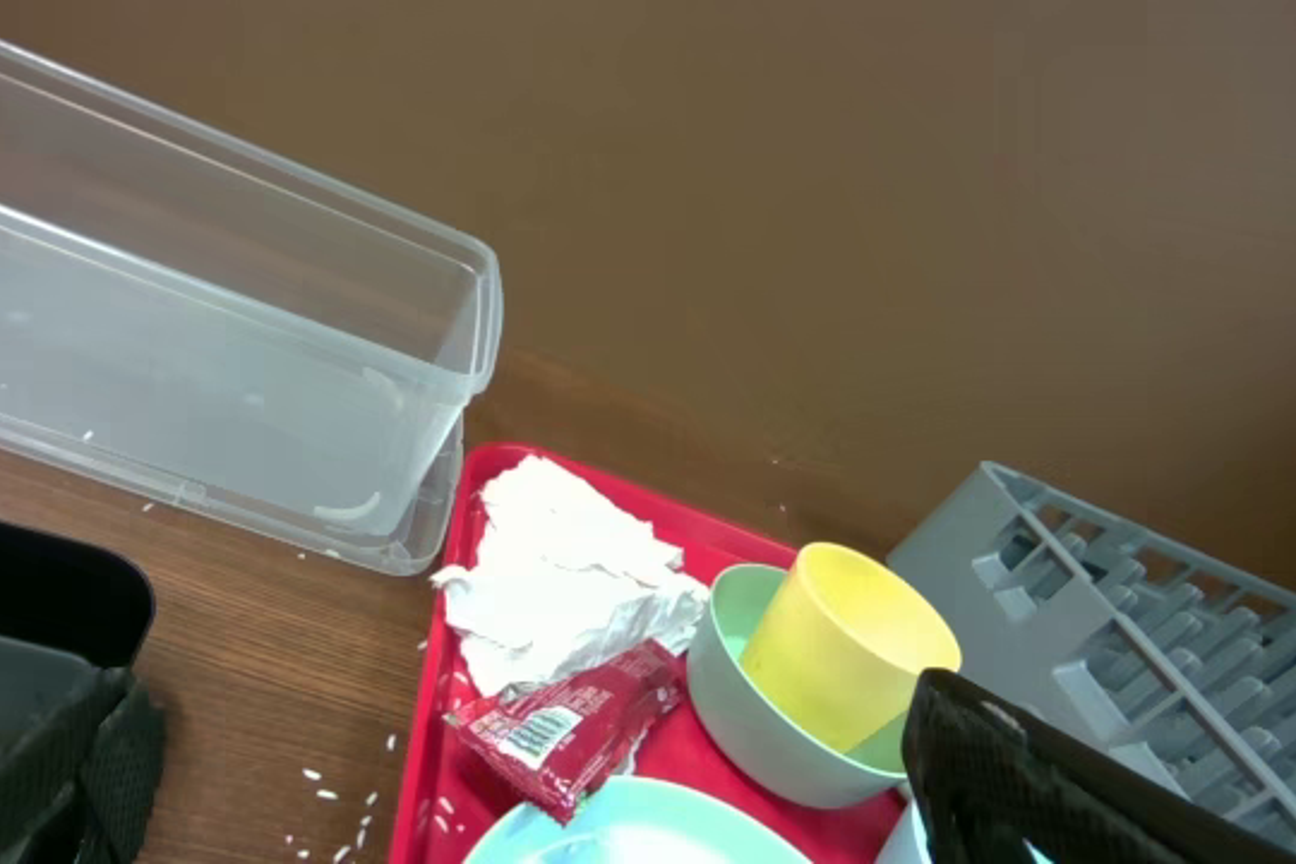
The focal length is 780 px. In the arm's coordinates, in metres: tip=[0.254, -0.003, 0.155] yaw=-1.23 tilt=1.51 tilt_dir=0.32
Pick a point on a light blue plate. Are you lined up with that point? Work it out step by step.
Light blue plate: pixel (646, 819)
Going straight down, the gripper lands: below the image
Gap right in the image ≈ 0.117 m
Gap up in the image ≈ 0.111 m
Image right, in the arm's axes = (cos(yaw), sin(yaw)) = (cos(-1.23), sin(-1.23)) = (0.334, -0.942)
Image up, in the arm's axes = (-sin(yaw), cos(yaw)) = (0.942, 0.334)
Move = gap right × image right + gap up × image up = 0.117 × (0.334, -0.942) + 0.111 × (0.942, 0.334) = (0.144, -0.073) m
New position = tip + move = (0.254, -0.003) + (0.144, -0.073) = (0.398, -0.076) m
Length of the move = √(0.144² + (-0.073)²) = 0.161 m
Lined up (within 0.02 m)? 0.161 ≥ 0.02, so no
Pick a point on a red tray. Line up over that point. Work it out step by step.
Red tray: pixel (481, 800)
Going straight down, the gripper lands: below the image
Gap right in the image ≈ 0.055 m
Gap up in the image ≈ 0.108 m
Image right, in the arm's axes = (cos(yaw), sin(yaw)) = (cos(-1.23), sin(-1.23)) = (0.334, -0.942)
Image up, in the arm's axes = (-sin(yaw), cos(yaw)) = (0.942, 0.334)
Move = gap right × image right + gap up × image up = 0.055 × (0.334, -0.942) + 0.108 × (0.942, 0.334) = (0.120, -0.016) m
New position = tip + move = (0.254, -0.003) + (0.120, -0.016) = (0.374, -0.019) m
Length of the move = √(0.120² + (-0.016)²) = 0.121 m
Lined up already (within 0.02 m)? 0.121 ≥ 0.02, so no
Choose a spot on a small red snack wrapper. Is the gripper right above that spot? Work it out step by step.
Small red snack wrapper: pixel (550, 735)
Going straight down, the gripper lands: below the image
Gap right in the image ≈ 0.071 m
Gap up in the image ≈ 0.123 m
Image right, in the arm's axes = (cos(yaw), sin(yaw)) = (cos(-1.23), sin(-1.23)) = (0.334, -0.942)
Image up, in the arm's axes = (-sin(yaw), cos(yaw)) = (0.942, 0.334)
Move = gap right × image right + gap up × image up = 0.071 × (0.334, -0.942) + 0.123 × (0.942, 0.334) = (0.140, -0.026) m
New position = tip + move = (0.254, -0.003) + (0.140, -0.026) = (0.394, -0.029) m
Length of the move = √(0.140² + (-0.026)²) = 0.142 m
Lined up (within 0.02 m)? 0.142 ≥ 0.02, so no
